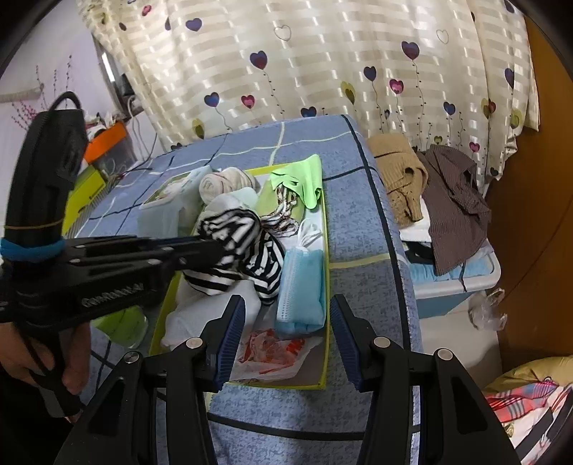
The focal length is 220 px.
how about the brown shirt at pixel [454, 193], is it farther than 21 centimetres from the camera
yes
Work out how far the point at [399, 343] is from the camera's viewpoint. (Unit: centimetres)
Somewhere near 14.4 centimetres.
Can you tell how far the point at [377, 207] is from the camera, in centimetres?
Somewhere near 24.1 centimetres.
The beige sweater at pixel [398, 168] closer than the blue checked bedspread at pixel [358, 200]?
no
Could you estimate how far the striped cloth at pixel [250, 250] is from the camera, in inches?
About 7.5 inches.
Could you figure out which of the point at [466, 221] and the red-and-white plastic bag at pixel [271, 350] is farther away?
The more distant is the point at [466, 221].
